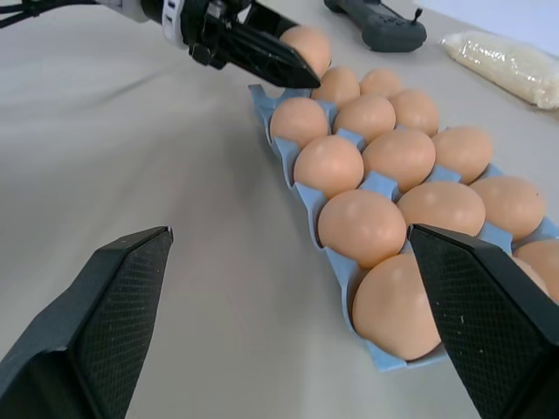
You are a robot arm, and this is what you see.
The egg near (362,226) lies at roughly 16.1 centimeters from the camera.
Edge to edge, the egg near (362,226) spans 4.3 centimeters.
